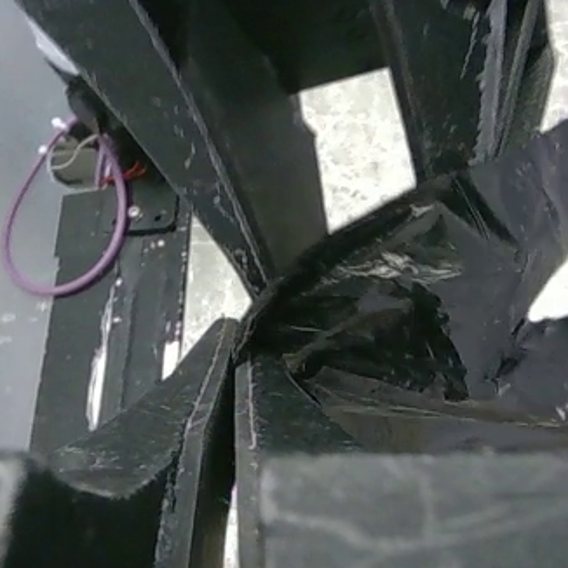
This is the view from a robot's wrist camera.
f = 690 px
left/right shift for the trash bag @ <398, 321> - right: 3 centimetres
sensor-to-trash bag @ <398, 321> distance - 13 centimetres
